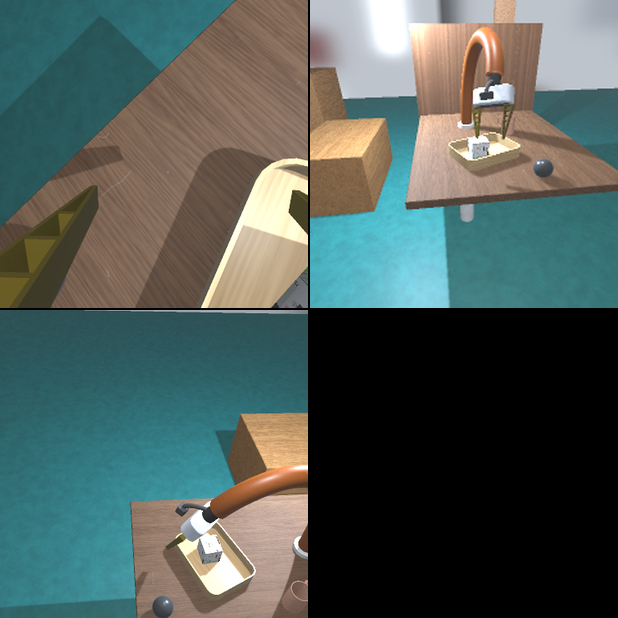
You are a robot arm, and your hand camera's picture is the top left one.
The additional distance from the camera to the spot at pixel 62,91, beyond the spot at pixel 226,154, is 867 mm.
From the lens, the spot at pixel 301,235 is about 222 mm away.
Measured from the camera, the closer of the spot at pixel 239,49 and the spot at pixel 21,42 is the spot at pixel 239,49.
The distance between the camera and the spot at pixel 101,78 comes out to 1078 mm.
